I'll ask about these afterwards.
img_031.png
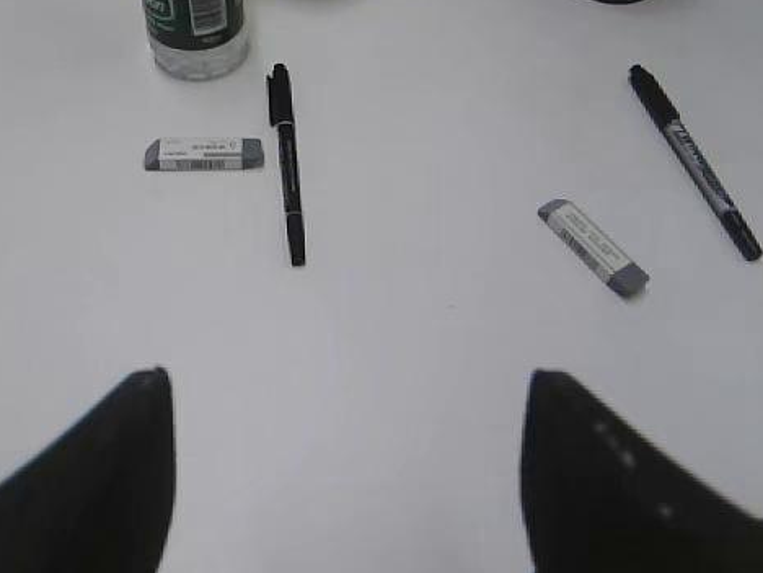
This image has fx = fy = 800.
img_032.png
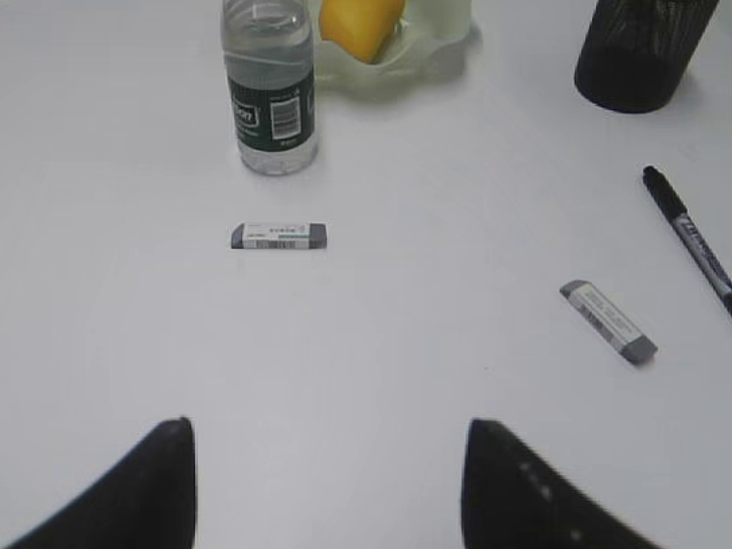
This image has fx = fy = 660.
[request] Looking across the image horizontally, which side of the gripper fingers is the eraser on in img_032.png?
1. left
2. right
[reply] 1.
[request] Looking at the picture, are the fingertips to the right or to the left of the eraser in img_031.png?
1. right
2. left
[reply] 1.
